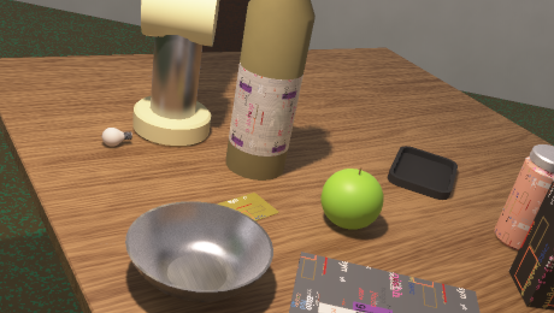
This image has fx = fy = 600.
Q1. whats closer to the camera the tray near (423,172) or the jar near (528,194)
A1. I'd say the jar.

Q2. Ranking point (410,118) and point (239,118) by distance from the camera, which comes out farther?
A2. It would be point (410,118).

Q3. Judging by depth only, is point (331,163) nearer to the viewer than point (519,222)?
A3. Nope.

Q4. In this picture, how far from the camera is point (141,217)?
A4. Around 65.8 cm.

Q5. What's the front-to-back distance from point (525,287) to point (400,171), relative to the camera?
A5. Estimated 23.7 cm.

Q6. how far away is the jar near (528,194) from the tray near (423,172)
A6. Straight line: 21.1 cm.

